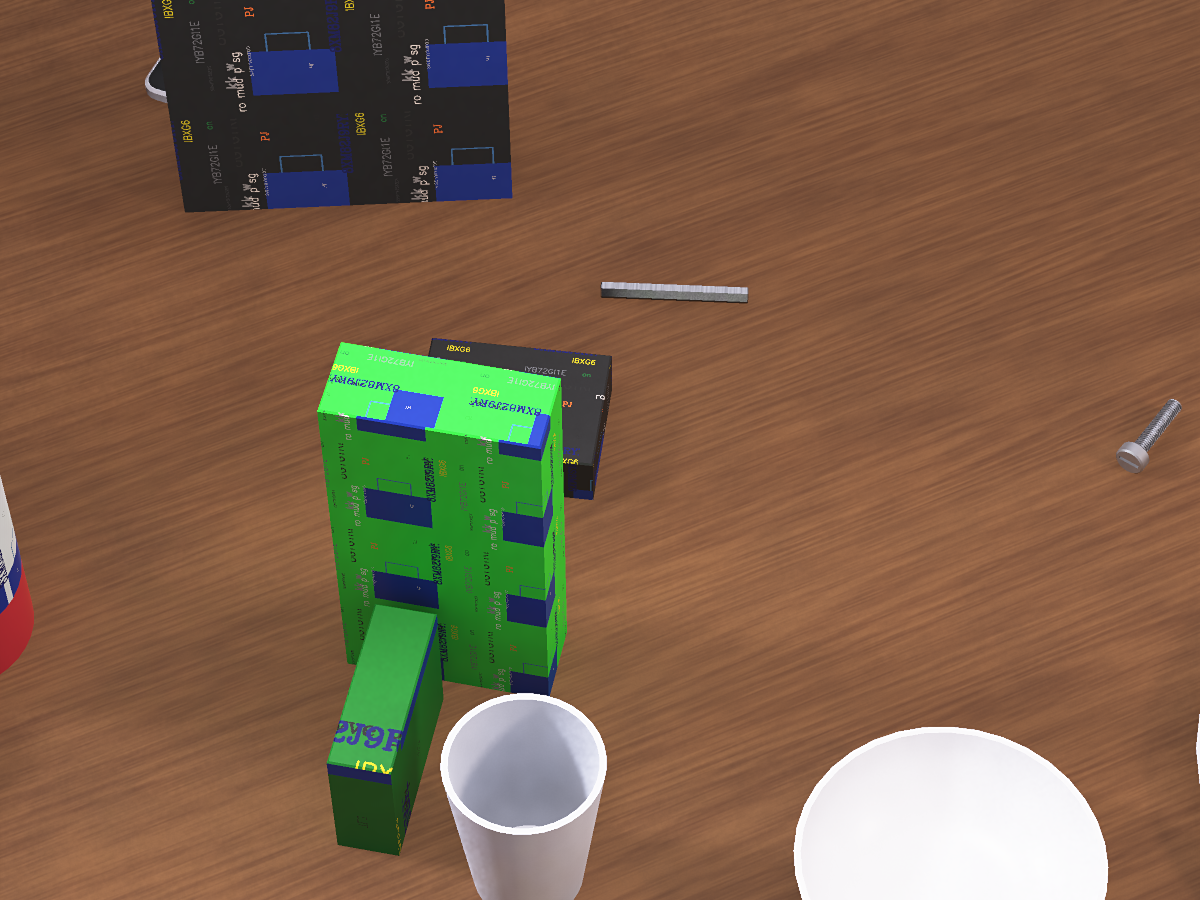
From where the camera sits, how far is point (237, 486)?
1.551 meters

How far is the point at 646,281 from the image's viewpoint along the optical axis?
1.630 meters

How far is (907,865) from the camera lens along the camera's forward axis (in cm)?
141.6

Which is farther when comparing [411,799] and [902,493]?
[902,493]

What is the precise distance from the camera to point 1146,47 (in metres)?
1.730

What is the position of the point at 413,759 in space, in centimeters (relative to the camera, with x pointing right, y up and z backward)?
(-8.2, -13.7, -142.1)

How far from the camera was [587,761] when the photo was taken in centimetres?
137.2

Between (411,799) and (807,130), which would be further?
(807,130)

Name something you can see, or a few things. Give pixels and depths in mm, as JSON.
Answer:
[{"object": "cup", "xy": [525, 787], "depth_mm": 1411}]

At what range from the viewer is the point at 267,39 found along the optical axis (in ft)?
5.132

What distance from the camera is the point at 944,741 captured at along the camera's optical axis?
1.420 m

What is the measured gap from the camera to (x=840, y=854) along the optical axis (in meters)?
1.409

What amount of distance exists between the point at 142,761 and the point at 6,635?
0.087m

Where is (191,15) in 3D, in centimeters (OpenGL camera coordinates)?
(-19.7, 20.9, -154.9)

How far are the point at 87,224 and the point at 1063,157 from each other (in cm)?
50.8

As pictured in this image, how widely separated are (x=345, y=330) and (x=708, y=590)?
24.0 centimetres

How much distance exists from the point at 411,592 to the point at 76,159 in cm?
38.3

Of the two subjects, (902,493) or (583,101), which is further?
(583,101)
